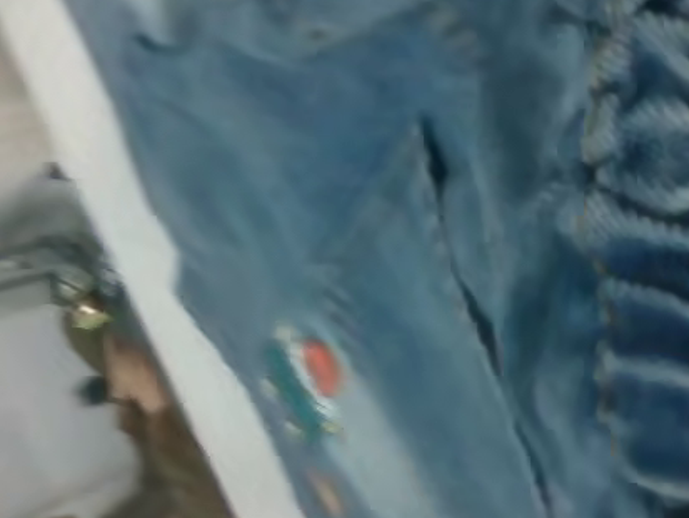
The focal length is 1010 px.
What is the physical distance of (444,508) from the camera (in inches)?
13.66

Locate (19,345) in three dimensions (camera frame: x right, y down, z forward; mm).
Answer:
(-1087, 289, 3420)

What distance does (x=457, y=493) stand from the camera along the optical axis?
12.91 inches

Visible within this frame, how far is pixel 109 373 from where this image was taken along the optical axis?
2.924 m

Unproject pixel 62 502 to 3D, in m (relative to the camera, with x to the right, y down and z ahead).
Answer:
(-0.995, 0.859, 3.584)

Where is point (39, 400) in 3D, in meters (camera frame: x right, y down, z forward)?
(-1.042, 0.483, 3.482)

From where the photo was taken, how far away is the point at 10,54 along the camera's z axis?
3.344 feet

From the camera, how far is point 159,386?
2306 mm

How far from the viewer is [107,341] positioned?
283.0 centimetres

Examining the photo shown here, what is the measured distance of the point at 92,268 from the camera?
2.706 m

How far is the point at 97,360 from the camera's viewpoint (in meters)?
3.261

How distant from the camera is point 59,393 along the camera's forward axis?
3503 millimetres
